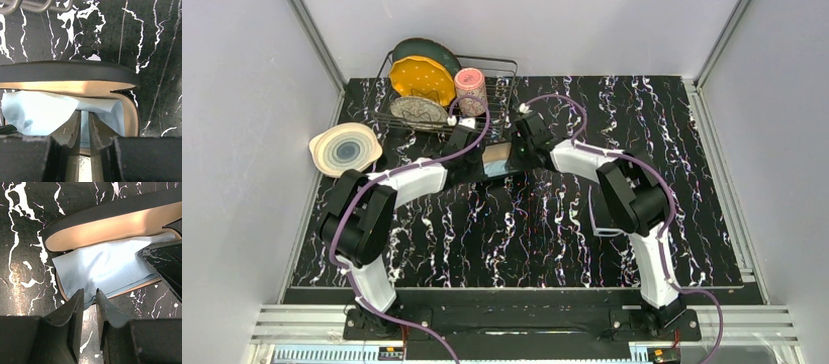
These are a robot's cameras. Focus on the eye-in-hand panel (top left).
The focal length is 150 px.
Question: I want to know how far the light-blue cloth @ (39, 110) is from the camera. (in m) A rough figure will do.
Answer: Around 0.16 m.

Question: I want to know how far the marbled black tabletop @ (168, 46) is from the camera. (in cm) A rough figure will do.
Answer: 12 cm.

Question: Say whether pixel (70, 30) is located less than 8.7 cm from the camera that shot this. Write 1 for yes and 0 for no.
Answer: 0

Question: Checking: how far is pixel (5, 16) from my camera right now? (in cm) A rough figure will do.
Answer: About 18 cm.

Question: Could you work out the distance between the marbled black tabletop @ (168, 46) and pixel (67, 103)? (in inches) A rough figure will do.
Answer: ~4 in

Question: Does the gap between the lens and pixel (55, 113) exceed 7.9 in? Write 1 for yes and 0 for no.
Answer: 0

